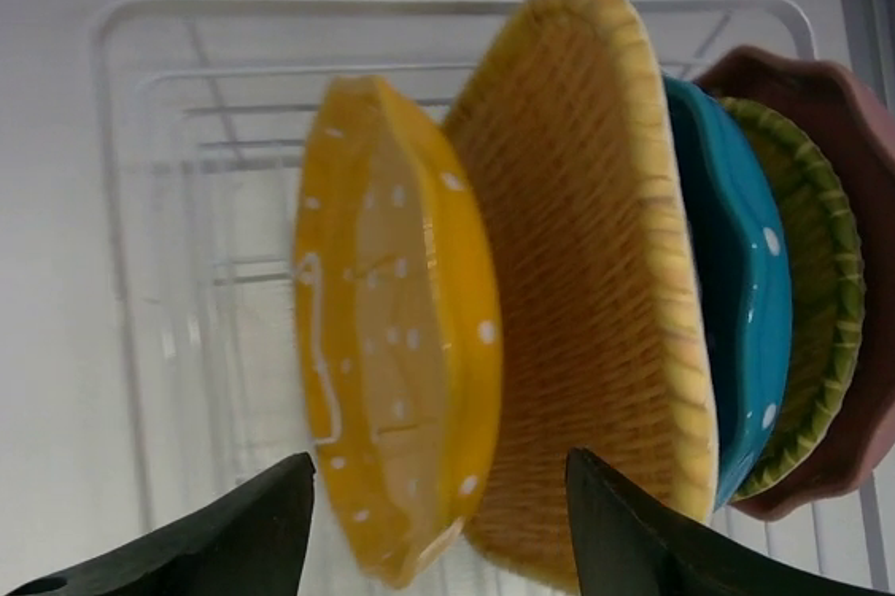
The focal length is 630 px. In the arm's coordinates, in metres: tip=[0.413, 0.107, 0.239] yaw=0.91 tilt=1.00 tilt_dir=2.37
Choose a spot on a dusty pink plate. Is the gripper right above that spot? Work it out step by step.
Dusty pink plate: at (887, 181)
Spot straight below the gripper: (416, 464)
Error right in the picture ≈ 0.145 m
Error up in the picture ≈ 0.087 m
Picture right, in the arm's axes = (cos(yaw), sin(yaw)) = (cos(0.91), sin(0.91)) = (0.614, 0.790)
Picture up, in the arm's axes = (-sin(yaw), cos(yaw)) = (-0.790, 0.614)
Move = error right · picture right + error up · picture up = 0.145 · (0.614, 0.790) + 0.087 · (-0.790, 0.614) = (0.020, 0.168) m
New position = tip + move = (0.413, 0.107) + (0.020, 0.168) = (0.433, 0.275) m
Distance to move = √(0.020² + 0.168²) = 0.169 m
Lined up (within 0.02 m)? 0.169 ≥ 0.02, so no
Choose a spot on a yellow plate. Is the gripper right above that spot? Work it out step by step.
Yellow plate: at (396, 285)
Spot straight below the gripper: (416, 464)
Error right in the picture ≈ -0.008 m
Error up in the picture ≈ 0.057 m
Picture right, in the arm's axes = (cos(yaw), sin(yaw)) = (cos(0.91), sin(0.91)) = (0.614, 0.790)
Picture up, in the arm's axes = (-sin(yaw), cos(yaw)) = (-0.790, 0.614)
Move = error right · picture right + error up · picture up = -0.008 · (0.614, 0.790) + 0.057 · (-0.790, 0.614) = (-0.050, 0.029) m
New position = tip + move = (0.413, 0.107) + (-0.050, 0.029) = (0.363, 0.136) m
Distance to move = √((-0.050)² + 0.029²) = 0.058 m
Lined up (within 0.02 m)? 0.058 ≥ 0.02, so no
